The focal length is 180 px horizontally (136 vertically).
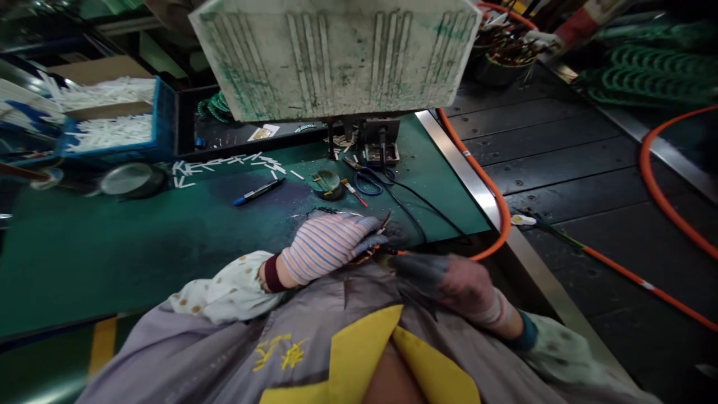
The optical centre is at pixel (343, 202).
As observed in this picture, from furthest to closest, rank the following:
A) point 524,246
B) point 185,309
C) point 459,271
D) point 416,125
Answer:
point 416,125, point 524,246, point 185,309, point 459,271

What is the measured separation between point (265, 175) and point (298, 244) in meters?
0.287

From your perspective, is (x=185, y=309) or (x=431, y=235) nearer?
(x=185, y=309)

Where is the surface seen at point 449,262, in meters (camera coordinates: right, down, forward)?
(0.127, 0.096, 0.213)

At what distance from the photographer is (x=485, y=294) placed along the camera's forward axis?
0.191 m

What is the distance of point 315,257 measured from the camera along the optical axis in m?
0.207

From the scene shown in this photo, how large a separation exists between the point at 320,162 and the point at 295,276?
32.9 cm

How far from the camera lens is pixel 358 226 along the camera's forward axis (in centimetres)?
21.8

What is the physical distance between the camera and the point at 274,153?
1.463 feet

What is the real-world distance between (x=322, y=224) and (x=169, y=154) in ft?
1.487

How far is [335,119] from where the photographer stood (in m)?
0.309

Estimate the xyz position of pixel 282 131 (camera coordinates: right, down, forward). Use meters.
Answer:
(-0.161, -0.247, 0.470)

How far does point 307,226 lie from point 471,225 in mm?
338

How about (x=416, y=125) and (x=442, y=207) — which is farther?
(x=416, y=125)

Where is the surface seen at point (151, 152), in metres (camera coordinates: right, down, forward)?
(-0.419, -0.143, 0.388)

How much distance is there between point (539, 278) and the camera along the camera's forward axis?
0.333 meters

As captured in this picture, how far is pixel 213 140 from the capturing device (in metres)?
0.469

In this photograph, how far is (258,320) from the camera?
0.256 metres

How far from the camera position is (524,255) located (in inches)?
13.57

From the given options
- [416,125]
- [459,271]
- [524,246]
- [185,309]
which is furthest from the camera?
[416,125]

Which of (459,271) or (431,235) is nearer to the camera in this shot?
(459,271)

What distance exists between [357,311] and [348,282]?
0.283 feet

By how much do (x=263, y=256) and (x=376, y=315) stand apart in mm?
185
